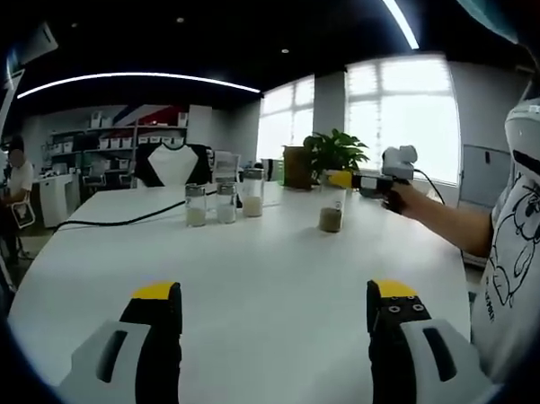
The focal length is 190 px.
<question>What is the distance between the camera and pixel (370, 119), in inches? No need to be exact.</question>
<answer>roughly 88 in</answer>
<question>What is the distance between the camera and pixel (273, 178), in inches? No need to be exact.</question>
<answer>roughly 75 in</answer>
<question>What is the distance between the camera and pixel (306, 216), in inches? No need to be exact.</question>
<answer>roughly 21 in</answer>
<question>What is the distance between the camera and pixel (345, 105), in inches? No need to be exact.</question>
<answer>roughly 98 in</answer>
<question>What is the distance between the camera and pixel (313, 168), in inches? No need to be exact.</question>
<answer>roughly 41 in</answer>
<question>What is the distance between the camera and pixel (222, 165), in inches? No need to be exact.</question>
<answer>roughly 117 in</answer>
